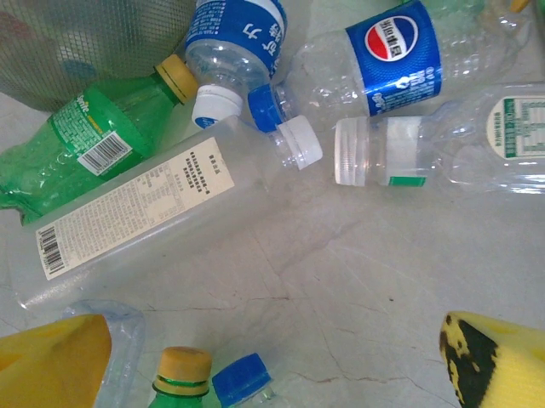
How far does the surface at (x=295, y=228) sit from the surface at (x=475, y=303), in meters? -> 0.116 m
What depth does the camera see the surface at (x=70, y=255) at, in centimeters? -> 19.4 cm
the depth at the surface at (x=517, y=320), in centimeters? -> 18.8 cm
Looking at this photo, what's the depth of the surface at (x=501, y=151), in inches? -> 6.0 in
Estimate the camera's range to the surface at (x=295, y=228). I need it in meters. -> 0.228 m
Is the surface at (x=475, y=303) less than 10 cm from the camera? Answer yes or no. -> no
